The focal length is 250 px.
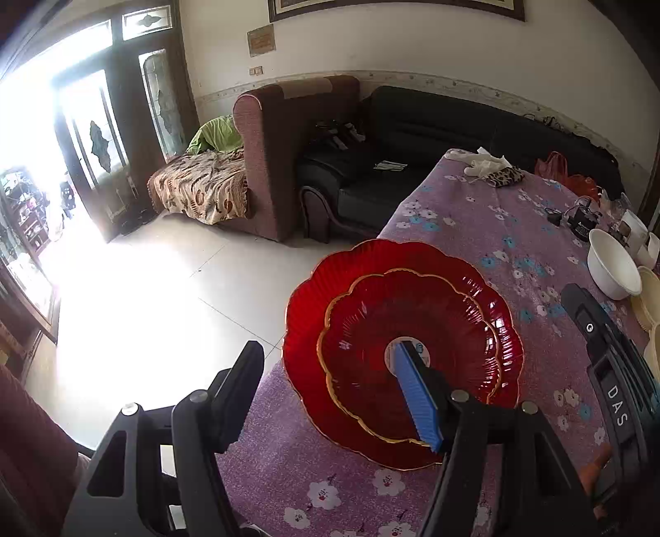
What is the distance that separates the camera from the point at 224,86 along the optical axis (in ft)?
6.359

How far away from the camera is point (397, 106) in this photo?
1267 millimetres

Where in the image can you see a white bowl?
[612, 269]

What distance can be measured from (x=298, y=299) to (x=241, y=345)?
3.335 feet

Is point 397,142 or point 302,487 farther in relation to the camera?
point 397,142

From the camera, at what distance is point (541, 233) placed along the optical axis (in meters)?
0.343

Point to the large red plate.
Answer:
(305, 371)

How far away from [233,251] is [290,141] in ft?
2.562

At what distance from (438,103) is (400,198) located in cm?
74.5

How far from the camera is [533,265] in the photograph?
11.36 inches

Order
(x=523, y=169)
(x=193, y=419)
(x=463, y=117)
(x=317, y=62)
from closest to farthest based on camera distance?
(x=193, y=419) < (x=523, y=169) < (x=463, y=117) < (x=317, y=62)

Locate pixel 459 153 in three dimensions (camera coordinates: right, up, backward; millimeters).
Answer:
(343, 331, -549)

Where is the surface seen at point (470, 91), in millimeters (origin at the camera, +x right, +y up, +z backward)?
(910, 1207, -1109)

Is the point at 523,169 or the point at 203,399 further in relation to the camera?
the point at 523,169

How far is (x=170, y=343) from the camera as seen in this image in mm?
1098

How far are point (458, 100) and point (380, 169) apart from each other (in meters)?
0.714

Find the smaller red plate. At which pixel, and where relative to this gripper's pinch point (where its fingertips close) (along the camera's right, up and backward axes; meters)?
[413,313], offset (0.080, 0.001, -0.101)

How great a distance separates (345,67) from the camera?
4.596 feet

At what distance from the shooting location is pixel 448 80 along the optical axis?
3.728 feet

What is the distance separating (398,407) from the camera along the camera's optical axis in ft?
0.556
